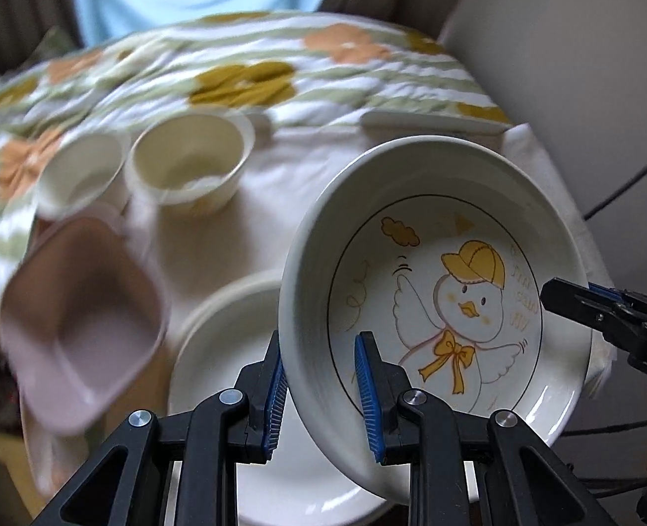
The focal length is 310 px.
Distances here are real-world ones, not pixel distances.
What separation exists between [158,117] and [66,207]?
1.372ft

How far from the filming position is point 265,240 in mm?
271

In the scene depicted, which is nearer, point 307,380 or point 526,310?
point 307,380

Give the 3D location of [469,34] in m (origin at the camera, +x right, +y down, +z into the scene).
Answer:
(0.619, -0.971, 0.920)

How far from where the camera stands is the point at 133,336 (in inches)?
8.38

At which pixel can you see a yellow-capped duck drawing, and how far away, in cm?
[437, 300], 14.3 cm

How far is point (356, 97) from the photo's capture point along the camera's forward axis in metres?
0.678

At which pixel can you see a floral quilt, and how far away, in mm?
(244, 83), 641 mm

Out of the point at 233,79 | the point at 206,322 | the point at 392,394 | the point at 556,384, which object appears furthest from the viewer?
the point at 233,79

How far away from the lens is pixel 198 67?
65.1 cm

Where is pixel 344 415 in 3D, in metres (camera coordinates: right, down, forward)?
(0.008, 0.060, 0.111)

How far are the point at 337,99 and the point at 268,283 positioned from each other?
0.598 meters

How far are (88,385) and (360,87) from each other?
32.12 inches

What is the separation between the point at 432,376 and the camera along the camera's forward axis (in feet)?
0.426

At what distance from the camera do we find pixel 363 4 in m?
0.956

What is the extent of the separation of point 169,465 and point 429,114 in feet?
1.405

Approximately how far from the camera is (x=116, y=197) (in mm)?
232

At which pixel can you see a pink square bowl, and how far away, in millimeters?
(80, 316), 208 millimeters

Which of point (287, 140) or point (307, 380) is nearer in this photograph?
point (307, 380)

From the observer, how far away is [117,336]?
8.25 inches
